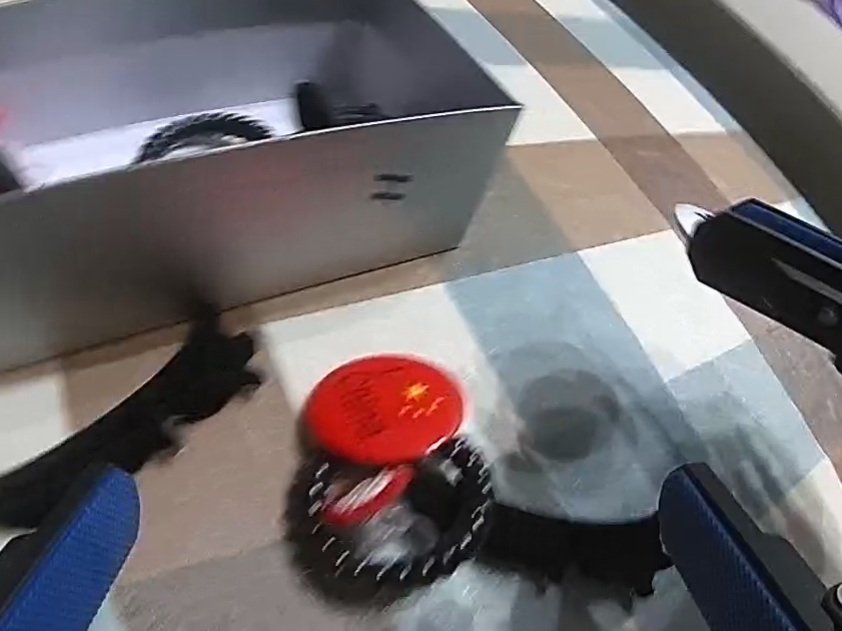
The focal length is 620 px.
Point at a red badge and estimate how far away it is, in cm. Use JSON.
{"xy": [383, 410], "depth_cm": 16.0}
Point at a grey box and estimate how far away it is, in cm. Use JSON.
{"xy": [105, 247], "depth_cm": 13.7}
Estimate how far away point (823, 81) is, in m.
0.359
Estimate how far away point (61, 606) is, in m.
0.072
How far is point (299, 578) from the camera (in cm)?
14.1
